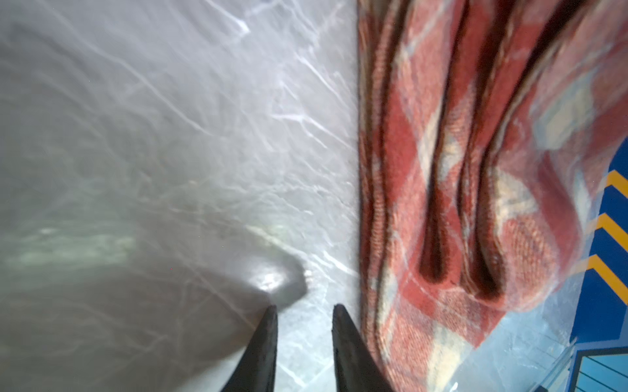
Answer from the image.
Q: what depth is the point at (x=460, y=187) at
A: about 12.0 centimeters
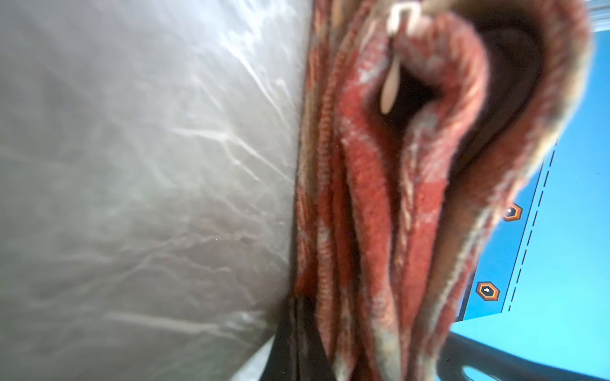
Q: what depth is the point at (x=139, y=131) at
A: about 4.5 centimeters
